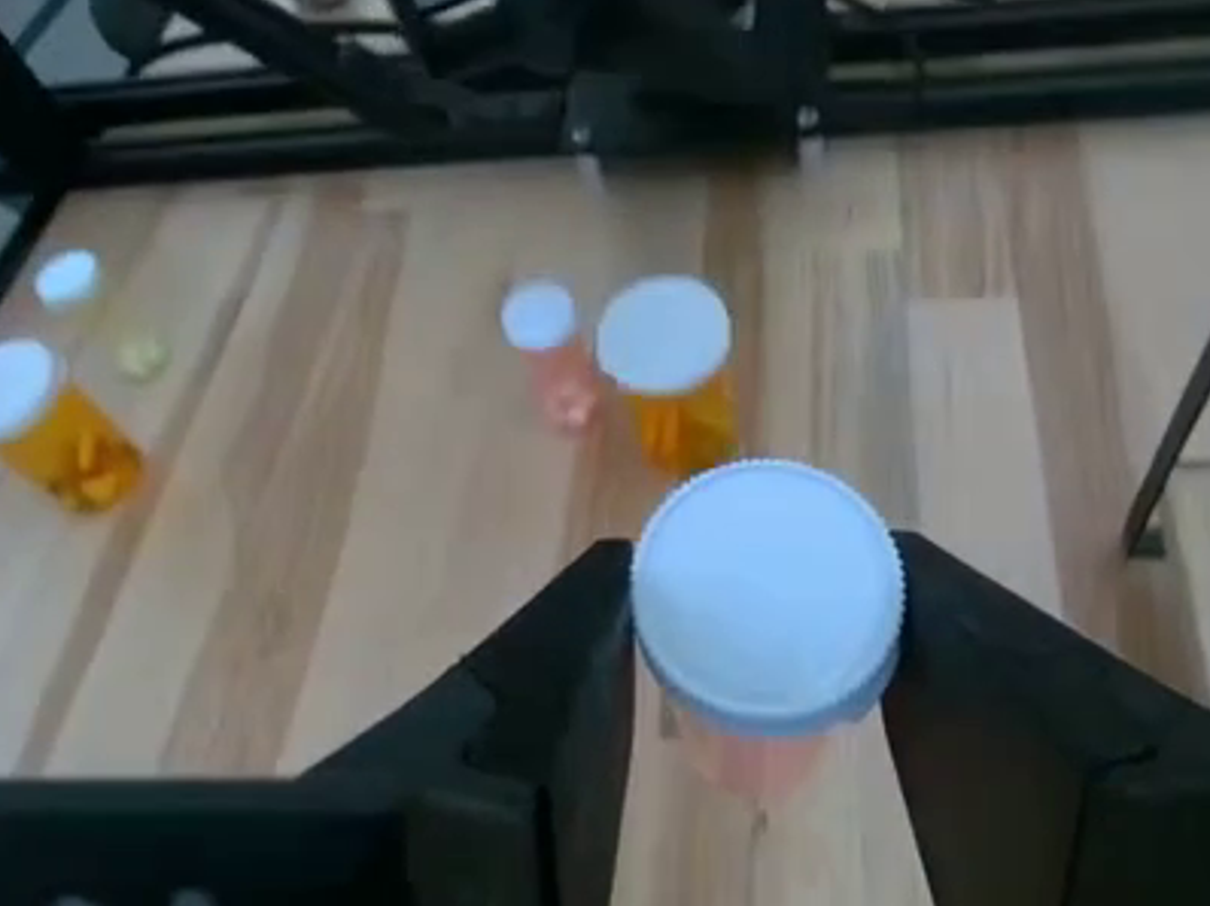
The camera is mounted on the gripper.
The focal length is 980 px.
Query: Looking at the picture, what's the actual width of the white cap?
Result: 2.5 cm
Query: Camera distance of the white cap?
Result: 9.2 cm
